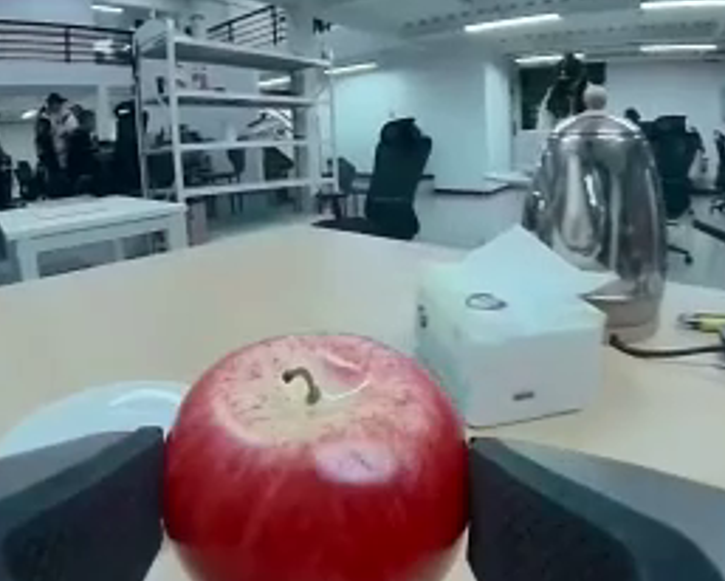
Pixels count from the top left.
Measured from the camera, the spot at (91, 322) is 438 mm away.
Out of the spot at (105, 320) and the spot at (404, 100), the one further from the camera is the spot at (404, 100).
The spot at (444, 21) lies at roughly 4644 mm from the camera.
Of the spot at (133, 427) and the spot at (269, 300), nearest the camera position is the spot at (133, 427).
